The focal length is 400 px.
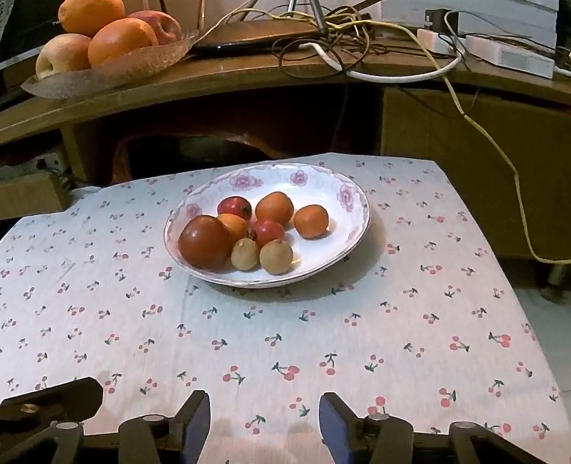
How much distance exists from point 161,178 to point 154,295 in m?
0.224

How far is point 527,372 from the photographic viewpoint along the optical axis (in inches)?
8.87

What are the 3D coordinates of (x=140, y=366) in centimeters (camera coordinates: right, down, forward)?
(-10.8, 9.7, 26.7)

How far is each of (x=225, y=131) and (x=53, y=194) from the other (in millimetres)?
246

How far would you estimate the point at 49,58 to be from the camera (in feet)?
1.303

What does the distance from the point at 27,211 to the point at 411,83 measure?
1.764ft

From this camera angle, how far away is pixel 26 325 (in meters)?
0.309

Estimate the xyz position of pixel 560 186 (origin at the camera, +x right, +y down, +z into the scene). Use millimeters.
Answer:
(396, -86, 470)

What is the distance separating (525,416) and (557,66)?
23.06 inches

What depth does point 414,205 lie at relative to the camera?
399mm

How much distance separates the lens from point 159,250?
380 mm

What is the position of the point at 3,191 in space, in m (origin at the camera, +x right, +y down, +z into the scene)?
(-0.404, -0.079, 0.467)

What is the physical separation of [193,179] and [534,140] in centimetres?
45.4

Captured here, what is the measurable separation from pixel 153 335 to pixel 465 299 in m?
0.251

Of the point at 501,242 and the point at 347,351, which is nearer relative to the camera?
the point at 347,351

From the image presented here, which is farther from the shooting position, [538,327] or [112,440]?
[538,327]

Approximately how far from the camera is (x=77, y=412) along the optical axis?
0.135 meters

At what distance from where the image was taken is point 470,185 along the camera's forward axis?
0.494 meters

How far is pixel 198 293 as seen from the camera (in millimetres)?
322

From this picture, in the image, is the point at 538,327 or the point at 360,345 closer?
the point at 360,345

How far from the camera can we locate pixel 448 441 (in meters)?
0.079

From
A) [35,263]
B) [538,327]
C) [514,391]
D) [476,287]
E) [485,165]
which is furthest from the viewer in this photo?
[538,327]

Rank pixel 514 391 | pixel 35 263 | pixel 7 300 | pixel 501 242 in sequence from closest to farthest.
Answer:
pixel 514 391 < pixel 7 300 < pixel 35 263 < pixel 501 242
